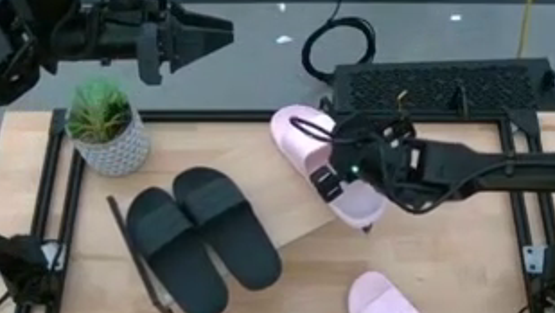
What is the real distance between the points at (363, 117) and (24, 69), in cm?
45.6
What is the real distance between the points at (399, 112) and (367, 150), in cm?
17.4
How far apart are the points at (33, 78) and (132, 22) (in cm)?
11.9
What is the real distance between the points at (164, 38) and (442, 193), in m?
0.392
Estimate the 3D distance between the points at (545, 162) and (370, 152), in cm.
21.0
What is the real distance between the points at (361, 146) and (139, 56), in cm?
31.7
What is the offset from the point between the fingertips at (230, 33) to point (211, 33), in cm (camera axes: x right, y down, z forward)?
-1.8, 0.9, -3.2
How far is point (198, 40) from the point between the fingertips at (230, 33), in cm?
4.9
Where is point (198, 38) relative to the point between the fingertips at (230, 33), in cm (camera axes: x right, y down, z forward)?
-3.1, 1.6, -3.4
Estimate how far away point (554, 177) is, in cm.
67.8
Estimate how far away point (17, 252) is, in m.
0.888
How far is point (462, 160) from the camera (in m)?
0.733
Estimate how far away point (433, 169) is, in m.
0.738
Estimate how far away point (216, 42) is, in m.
0.622
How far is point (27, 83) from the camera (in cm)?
60.1
